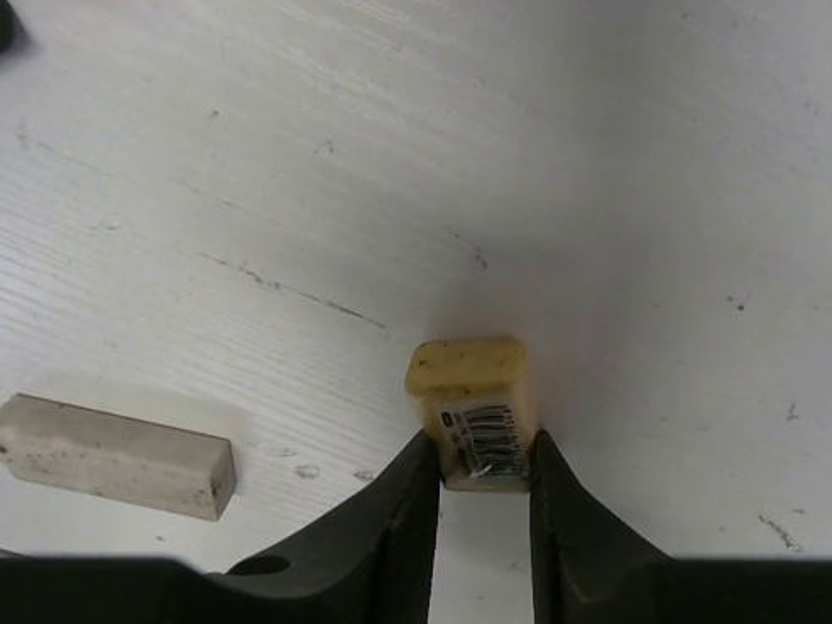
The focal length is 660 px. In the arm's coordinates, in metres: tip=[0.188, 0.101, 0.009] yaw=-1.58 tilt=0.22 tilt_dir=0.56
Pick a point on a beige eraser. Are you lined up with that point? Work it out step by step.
Beige eraser: at (467, 374)
Going straight down, the gripper lands at: (486, 444)
Error right in the image ~ -0.002 m
Error up in the image ~ 0.029 m
Image right, in the arm's axes = (cos(yaw), sin(yaw)) = (cos(-1.58), sin(-1.58)) = (-0.009, -1.000)
Image up, in the arm's axes = (-sin(yaw), cos(yaw)) = (1.000, -0.009)
Move = error right * image right + error up * image up = -0.002 * (-0.009, -1.000) + 0.029 * (1.000, -0.009) = (0.029, 0.002) m
New position = tip + move = (0.188, 0.101) + (0.029, 0.002) = (0.217, 0.103) m
Length of the move = sqrt(0.029**2 + 0.002**2) = 0.029 m
Lined up (within 0.02 m)? 0.029 >= 0.02, so no
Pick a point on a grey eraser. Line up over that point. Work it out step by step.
Grey eraser: at (109, 452)
Going straight down, the gripper lands at: (486, 444)
Error right in the image ~ -0.089 m
Error up in the image ~ -0.006 m
Image right, in the arm's axes = (cos(yaw), sin(yaw)) = (cos(-1.58), sin(-1.58)) = (-0.009, -1.000)
Image up, in the arm's axes = (-sin(yaw), cos(yaw)) = (1.000, -0.009)
Move = error right * image right + error up * image up = -0.089 * (-0.009, -1.000) + (-0.006) * (1.000, -0.009) = (-0.005, 0.089) m
New position = tip + move = (0.188, 0.101) + (-0.005, 0.089) = (0.183, 0.190) m
Length of the move = sqrt((-0.005)**2 + 0.089**2) = 0.089 m
Already lined up (within 0.02 m)? 0.089 >= 0.02, so no
